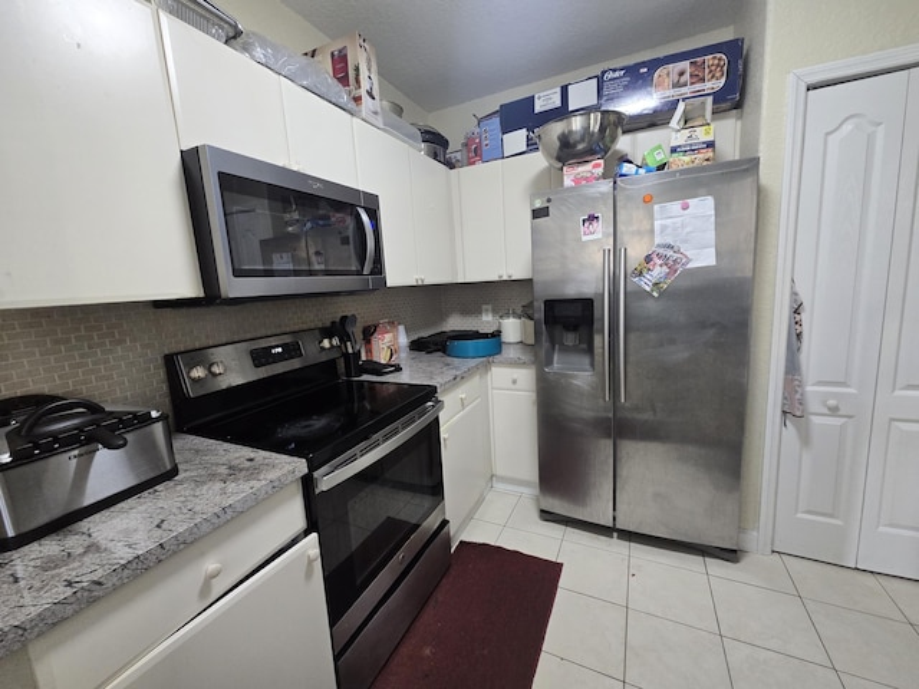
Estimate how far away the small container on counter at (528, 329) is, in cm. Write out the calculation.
Edges: (527, 317), (528, 345)
Real span ≈ 18.0 cm
Apparent span = √((528 - 527)² + (345 - 317)²) = 28 px
Focal length ≈ 370 px
Depth = focal length × real span / apparent span = 370 × 18.0 / 28 = 237.9 cm
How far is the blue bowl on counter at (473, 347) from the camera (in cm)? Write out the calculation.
Edges: (446, 345), (501, 345)
Real span ≈ 32.0 cm
Apparent span = 501 - 446 = 55 px
Depth = focal length × real span / apparent span = 370 × 32.0 / 55 = 215.3 cm
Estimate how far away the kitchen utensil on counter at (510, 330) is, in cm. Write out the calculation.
Edges: (511, 313), (511, 344)
Real span ≈ 20.1 cm
Apparent span = 344 - 313 = 31 px
Depth = focal length × real span / apparent span = 370 × 20.1 / 31 = 239.9 cm
